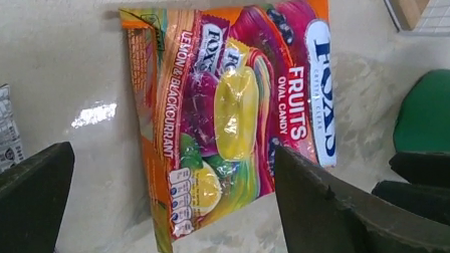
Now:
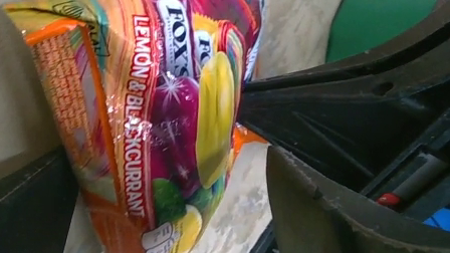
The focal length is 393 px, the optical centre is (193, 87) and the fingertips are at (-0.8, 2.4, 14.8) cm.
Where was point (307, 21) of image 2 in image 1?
[376, 89]
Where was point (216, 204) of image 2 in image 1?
[245, 194]
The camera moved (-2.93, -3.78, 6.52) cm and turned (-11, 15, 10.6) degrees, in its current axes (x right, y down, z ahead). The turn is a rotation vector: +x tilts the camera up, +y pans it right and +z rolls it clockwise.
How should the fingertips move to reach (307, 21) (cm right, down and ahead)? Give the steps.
Match in image 1: (376, 89)
Lens distortion: small
Corrected for the turn = (376, 89) rotated by (11, -15, -10.6) degrees = (256, -7)
Shift in x = 256 - 307 = -51 px
Pixels from centre = 256 - 193 = 63 px
Depth = (focal length × move right - pixels from centre × move ahead) / shift = (393 × (-2.93) - 63 × 6.52) / (-51) = (-1151.49 - 410.76) / (-51) = -1562.25 / (-51) = 30.6 cm
Right of the camera = (x - centre x) × depth / focal length = (307 - 193) × 30.6 / 393 = 8.9 cm
Down from the camera = (y - centre y) × depth / focal length = (21 - 87) × 30.6 / 393 = -5.1 cm
Offset = (right, down, depth) - fingertips = (8.9, -5.1, 30.6) - (-0.8, 2.4, 14.8) = (9.7, -7.5, 15.8) cm
Between the fingers? no
